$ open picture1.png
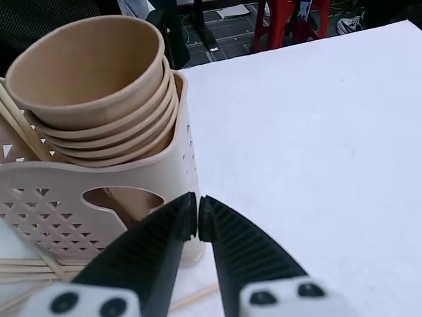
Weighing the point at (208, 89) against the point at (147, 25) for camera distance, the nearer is the point at (147, 25).
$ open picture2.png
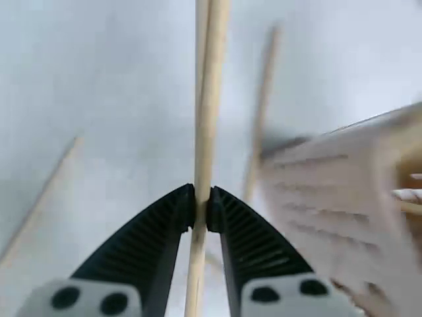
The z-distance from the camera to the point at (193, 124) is 10.4 inches.
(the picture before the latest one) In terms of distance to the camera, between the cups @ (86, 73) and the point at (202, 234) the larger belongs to the cups @ (86, 73).
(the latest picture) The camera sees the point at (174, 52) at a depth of 10.6 inches.
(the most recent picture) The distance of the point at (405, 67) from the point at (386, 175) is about 9.4 inches.
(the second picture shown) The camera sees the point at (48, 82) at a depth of 9.8 inches.
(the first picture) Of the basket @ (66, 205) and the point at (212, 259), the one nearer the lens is the basket @ (66, 205).
